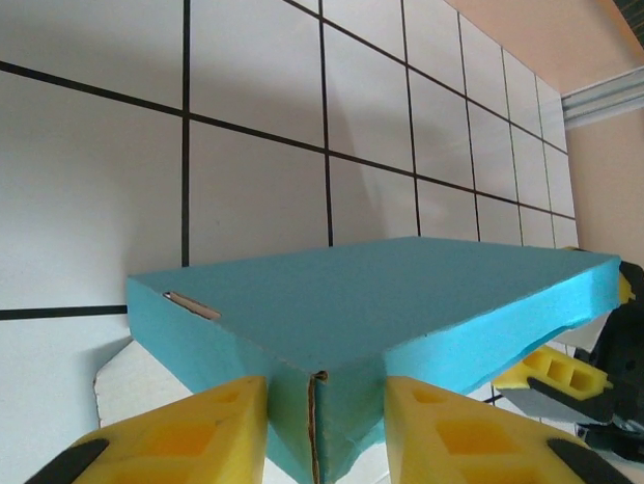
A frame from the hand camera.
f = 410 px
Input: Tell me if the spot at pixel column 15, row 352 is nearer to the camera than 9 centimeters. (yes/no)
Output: no
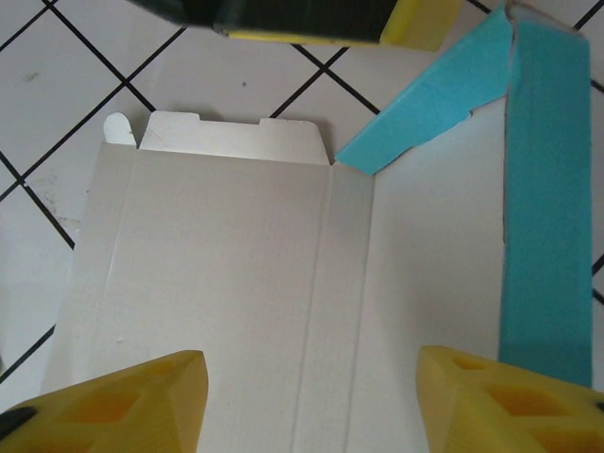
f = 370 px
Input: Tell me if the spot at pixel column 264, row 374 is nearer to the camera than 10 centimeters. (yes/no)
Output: no
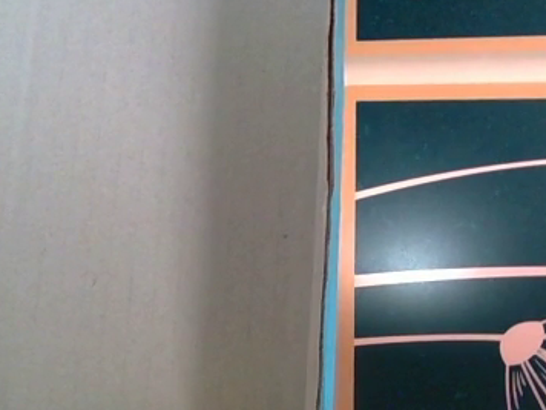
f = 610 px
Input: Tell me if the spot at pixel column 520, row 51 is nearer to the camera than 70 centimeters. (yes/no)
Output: yes
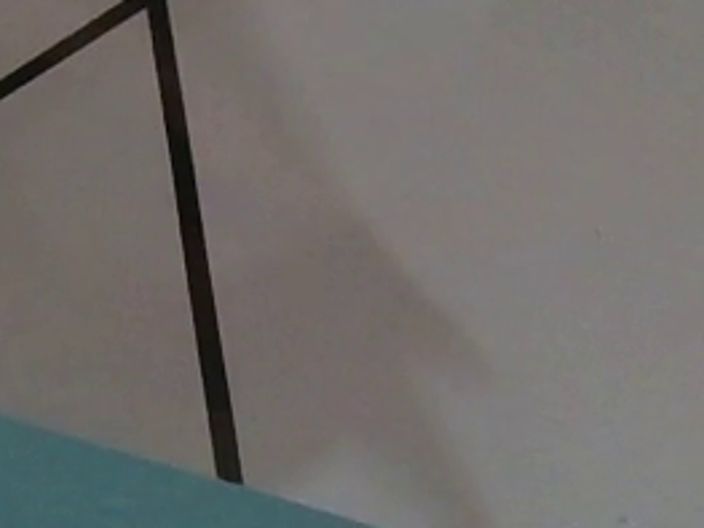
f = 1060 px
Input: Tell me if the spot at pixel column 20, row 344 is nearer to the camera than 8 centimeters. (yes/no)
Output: no
